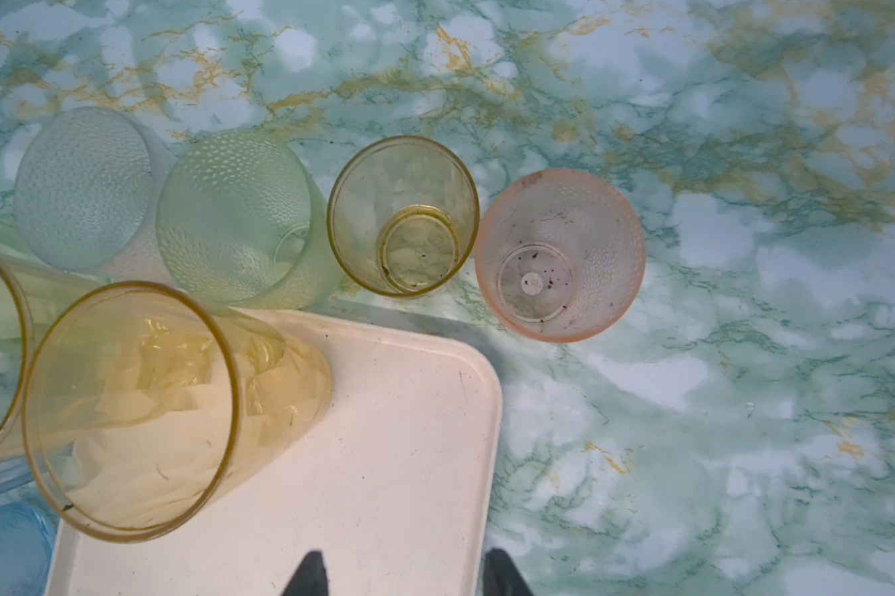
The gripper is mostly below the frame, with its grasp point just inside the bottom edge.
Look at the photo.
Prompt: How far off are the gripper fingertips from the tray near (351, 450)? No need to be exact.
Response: 8 inches

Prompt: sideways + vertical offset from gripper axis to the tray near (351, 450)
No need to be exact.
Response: left 1 inch, down 4 inches

